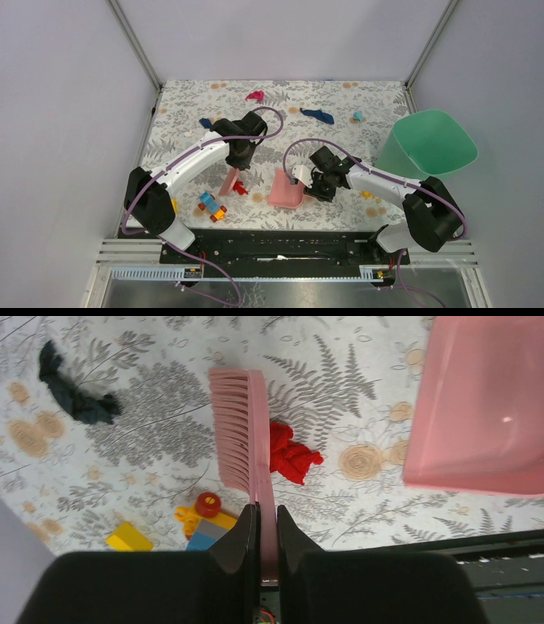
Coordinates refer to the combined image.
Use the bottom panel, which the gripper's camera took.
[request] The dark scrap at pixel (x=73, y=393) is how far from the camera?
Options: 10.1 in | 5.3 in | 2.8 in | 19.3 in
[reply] 10.1 in
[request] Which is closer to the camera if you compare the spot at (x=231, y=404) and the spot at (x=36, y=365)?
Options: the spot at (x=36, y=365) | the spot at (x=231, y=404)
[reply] the spot at (x=231, y=404)
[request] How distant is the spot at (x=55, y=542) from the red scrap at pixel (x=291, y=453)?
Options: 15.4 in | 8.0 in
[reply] 15.4 in
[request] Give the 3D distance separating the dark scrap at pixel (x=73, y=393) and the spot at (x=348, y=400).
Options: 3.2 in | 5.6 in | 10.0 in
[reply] 10.0 in
